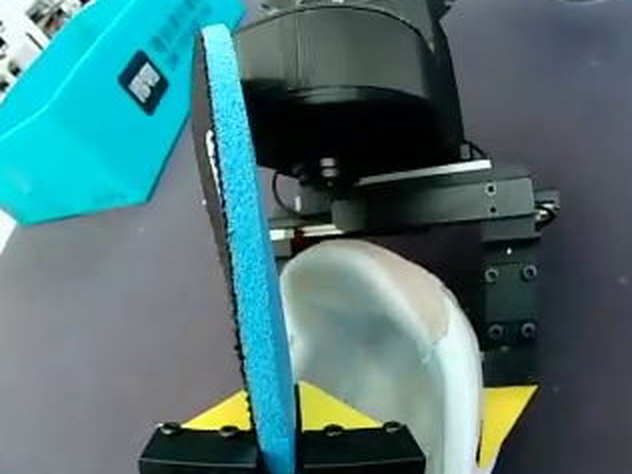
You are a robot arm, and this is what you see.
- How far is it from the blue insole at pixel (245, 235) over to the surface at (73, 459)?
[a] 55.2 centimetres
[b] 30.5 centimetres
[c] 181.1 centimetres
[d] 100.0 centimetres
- b
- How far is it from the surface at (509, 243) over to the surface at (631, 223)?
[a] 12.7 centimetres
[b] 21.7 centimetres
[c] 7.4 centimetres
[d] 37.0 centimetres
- a
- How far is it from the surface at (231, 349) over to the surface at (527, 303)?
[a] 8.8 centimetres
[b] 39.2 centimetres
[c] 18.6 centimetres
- c
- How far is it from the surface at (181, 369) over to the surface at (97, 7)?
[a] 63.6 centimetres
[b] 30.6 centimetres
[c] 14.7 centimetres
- a
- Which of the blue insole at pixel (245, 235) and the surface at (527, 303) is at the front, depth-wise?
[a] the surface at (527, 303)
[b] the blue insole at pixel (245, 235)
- b
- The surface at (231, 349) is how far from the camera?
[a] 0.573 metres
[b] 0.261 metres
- b
